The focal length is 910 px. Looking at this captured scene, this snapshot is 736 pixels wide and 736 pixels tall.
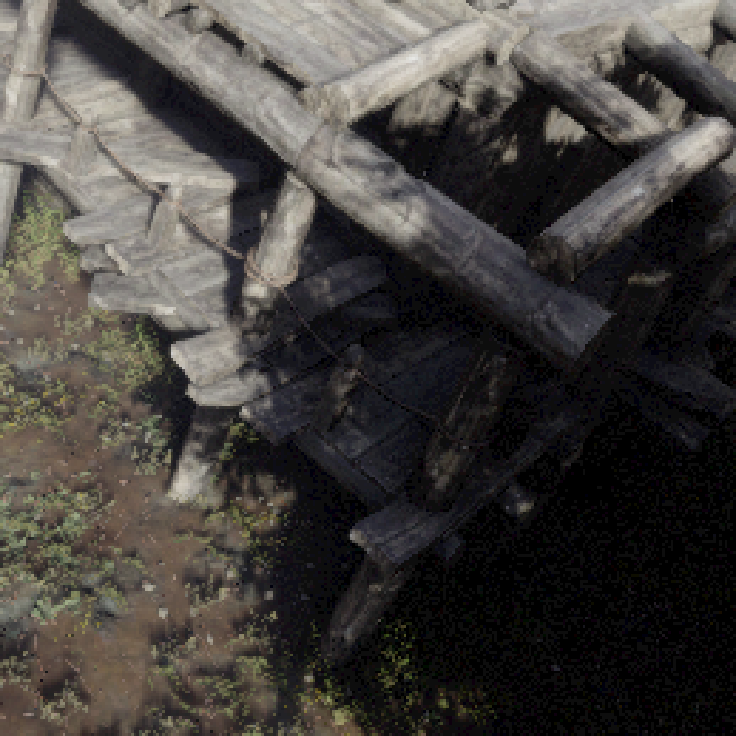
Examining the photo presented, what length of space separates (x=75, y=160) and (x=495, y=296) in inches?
212

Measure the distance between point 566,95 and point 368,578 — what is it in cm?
497

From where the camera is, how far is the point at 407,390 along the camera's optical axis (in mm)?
9624

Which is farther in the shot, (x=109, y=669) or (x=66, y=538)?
(x=66, y=538)

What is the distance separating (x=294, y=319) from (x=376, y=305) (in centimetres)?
109

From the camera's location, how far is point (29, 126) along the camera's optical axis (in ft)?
33.9

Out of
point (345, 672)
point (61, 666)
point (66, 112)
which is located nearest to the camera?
point (61, 666)

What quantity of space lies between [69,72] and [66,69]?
8 cm

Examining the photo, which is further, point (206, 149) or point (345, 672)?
point (206, 149)

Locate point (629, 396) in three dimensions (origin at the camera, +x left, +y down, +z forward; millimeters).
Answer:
(-2653, 224, 10567)

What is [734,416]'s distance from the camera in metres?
15.2

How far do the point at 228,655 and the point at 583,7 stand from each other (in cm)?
784

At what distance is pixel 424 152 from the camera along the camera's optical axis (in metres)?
9.95

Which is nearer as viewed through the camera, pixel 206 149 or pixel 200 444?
pixel 200 444

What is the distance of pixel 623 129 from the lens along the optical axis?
8811 millimetres

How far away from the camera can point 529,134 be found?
34.4ft

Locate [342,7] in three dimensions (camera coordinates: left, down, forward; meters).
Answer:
(0.28, -3.66, 8.96)

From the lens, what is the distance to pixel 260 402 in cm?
886

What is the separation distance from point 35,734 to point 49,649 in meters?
0.83

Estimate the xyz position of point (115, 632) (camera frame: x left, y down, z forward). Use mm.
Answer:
(2629, 2667, 9315)

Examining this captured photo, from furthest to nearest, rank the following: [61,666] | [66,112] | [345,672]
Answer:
1. [66,112]
2. [345,672]
3. [61,666]

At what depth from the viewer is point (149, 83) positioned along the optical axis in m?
11.5

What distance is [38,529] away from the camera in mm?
9779
